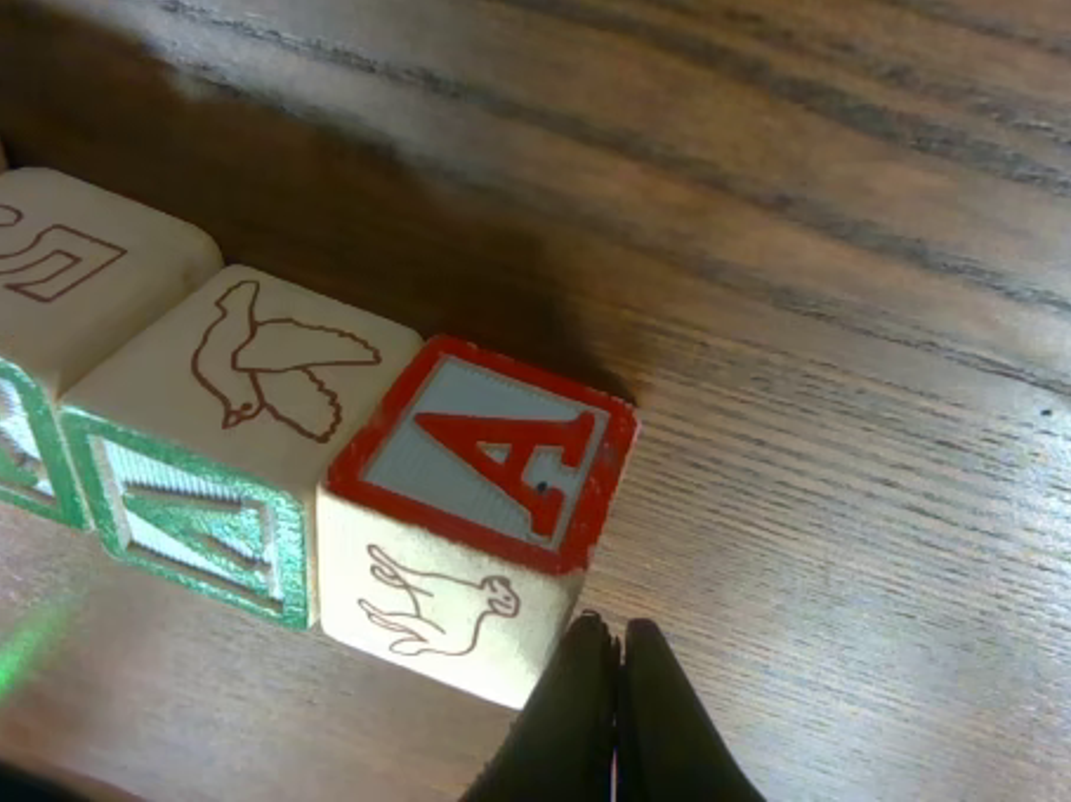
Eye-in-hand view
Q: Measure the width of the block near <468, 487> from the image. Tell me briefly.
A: In reality, the block near <468, 487> is 29 mm wide.
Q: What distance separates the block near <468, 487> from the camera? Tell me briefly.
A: In camera coordinates, the block near <468, 487> has a depth of 82 mm.
